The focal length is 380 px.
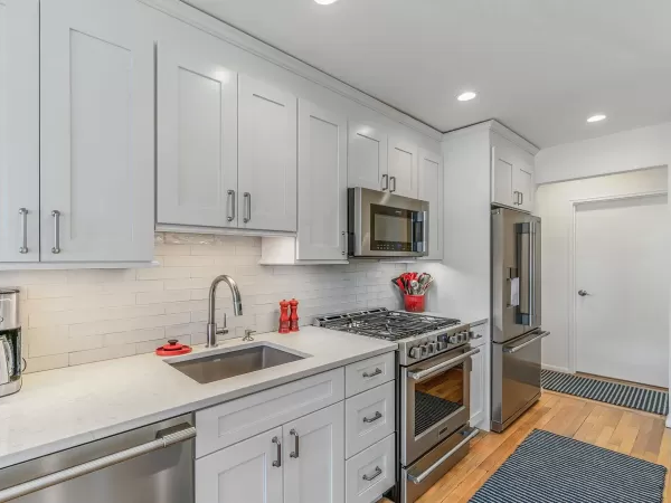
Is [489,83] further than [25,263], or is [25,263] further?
[489,83]

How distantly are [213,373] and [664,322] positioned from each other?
463 cm

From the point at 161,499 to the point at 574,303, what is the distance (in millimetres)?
4876

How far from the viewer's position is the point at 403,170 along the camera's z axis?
2.96m

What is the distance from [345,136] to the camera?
8.05 ft

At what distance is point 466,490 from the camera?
93.9 inches

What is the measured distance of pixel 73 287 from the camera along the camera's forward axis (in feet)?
5.14

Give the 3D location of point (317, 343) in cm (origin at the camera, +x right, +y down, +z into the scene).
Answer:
(-11, 51, 211)

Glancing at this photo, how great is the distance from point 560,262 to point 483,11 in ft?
12.6

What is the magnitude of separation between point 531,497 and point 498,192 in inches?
84.8

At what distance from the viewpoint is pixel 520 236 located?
3406 mm

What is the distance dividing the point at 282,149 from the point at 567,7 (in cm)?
144

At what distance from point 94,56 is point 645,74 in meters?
3.03

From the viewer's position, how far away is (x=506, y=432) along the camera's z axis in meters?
3.20

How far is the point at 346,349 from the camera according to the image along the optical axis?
2.01 meters

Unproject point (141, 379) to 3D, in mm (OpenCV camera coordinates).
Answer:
(-765, 503, 1437)

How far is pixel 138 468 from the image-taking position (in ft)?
3.76

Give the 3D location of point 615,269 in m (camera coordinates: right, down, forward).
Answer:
(3.07, 0.20, 4.49)

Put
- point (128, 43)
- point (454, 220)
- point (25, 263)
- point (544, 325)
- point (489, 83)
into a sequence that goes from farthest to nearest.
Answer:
point (544, 325)
point (454, 220)
point (489, 83)
point (128, 43)
point (25, 263)

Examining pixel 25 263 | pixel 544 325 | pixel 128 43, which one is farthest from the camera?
pixel 544 325

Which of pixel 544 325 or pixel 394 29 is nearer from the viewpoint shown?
pixel 394 29

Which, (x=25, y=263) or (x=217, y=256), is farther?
(x=217, y=256)

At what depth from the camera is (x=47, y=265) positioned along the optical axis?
4.04 feet
